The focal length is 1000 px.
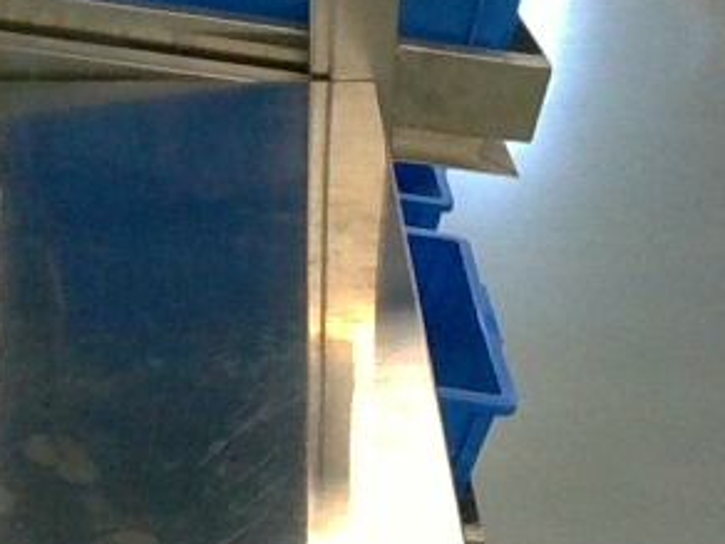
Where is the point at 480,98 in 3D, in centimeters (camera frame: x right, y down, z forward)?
(9.5, -14.3, 82.3)

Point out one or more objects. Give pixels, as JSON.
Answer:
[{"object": "grey floor", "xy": [716, 247]}]

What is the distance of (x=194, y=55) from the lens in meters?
0.776

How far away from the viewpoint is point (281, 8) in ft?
2.656

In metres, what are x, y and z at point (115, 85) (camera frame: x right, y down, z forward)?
(-0.185, -0.140, 0.728)

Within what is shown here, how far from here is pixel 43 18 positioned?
756 millimetres

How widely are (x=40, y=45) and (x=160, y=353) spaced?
0.386 meters

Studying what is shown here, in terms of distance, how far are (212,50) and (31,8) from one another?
145mm

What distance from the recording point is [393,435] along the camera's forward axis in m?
0.418

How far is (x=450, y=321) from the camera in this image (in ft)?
4.296

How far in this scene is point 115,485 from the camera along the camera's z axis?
0.383 meters

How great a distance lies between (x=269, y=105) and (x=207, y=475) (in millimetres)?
377

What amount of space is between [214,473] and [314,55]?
0.422m

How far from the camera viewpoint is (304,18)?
0.814m

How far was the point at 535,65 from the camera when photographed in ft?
2.646
